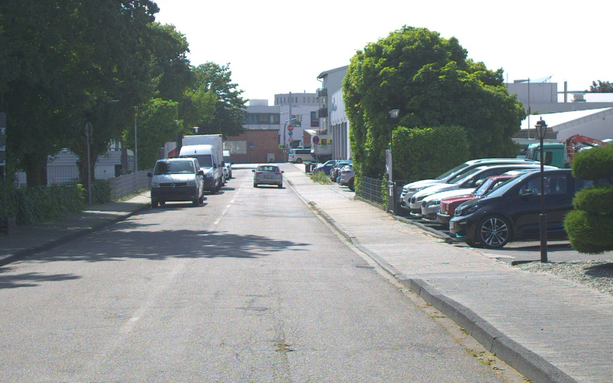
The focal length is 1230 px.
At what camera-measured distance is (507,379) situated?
939 centimetres

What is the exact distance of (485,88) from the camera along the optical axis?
42.2 m

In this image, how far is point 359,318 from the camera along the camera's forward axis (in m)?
13.1

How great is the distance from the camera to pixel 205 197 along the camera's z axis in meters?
49.3

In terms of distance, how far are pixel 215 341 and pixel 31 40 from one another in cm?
2139

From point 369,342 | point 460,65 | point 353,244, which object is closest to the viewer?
point 369,342

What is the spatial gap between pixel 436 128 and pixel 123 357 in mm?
31302

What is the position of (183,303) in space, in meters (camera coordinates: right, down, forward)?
(-1.44, 1.29, 14.39)

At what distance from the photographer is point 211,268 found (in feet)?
65.0

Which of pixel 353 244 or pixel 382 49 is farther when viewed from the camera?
pixel 382 49

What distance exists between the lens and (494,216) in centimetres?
2507

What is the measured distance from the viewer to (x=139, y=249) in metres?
25.2

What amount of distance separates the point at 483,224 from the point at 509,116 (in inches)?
734

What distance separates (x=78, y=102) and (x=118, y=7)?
321cm

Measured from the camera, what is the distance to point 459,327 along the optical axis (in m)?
12.5

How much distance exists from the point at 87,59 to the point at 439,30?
14.4 m

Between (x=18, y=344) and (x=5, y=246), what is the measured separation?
585 inches

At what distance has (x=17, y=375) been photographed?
361 inches

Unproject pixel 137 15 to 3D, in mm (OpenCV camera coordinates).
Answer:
(-4653, -4826, 34017)

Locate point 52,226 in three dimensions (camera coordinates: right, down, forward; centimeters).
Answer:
(-691, 94, 3367)

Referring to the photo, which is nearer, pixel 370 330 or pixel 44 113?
pixel 370 330

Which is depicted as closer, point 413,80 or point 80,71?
point 80,71

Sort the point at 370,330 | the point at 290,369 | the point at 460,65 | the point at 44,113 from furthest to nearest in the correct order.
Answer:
the point at 460,65 > the point at 44,113 > the point at 370,330 > the point at 290,369
